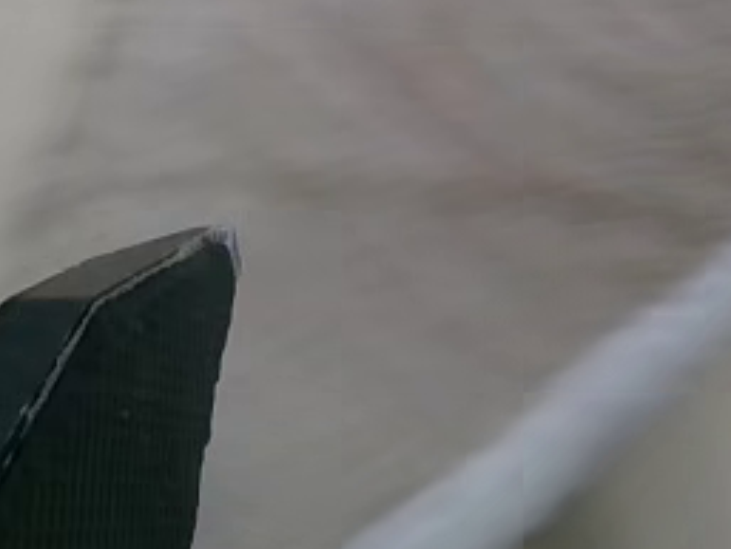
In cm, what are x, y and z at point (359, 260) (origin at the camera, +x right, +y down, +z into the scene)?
(-0.1, -0.2, 16.0)

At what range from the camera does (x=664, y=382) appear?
144mm

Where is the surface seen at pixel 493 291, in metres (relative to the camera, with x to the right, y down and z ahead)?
(0.018, 0.002, 0.154)

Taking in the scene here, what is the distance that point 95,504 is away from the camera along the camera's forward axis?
2.99 inches

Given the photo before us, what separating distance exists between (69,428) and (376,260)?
0.089 metres

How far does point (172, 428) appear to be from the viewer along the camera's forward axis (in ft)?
0.301

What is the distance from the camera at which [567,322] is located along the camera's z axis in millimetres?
150

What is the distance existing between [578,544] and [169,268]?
0.065 meters

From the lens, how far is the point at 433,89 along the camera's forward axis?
7.12 inches

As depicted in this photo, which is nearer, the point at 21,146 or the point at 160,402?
the point at 160,402

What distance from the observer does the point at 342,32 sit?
193 mm

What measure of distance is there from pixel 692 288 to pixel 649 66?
46 millimetres

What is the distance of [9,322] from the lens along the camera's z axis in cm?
7.8

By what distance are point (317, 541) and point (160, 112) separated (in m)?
0.080

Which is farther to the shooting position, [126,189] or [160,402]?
[126,189]

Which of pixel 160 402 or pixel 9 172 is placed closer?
pixel 160 402

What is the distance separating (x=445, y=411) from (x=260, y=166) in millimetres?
52

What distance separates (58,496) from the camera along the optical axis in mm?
71

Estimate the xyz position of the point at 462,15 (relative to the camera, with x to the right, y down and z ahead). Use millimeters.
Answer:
(17, -45, 193)

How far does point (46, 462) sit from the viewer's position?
0.070 meters

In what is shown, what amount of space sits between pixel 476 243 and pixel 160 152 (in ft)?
0.171
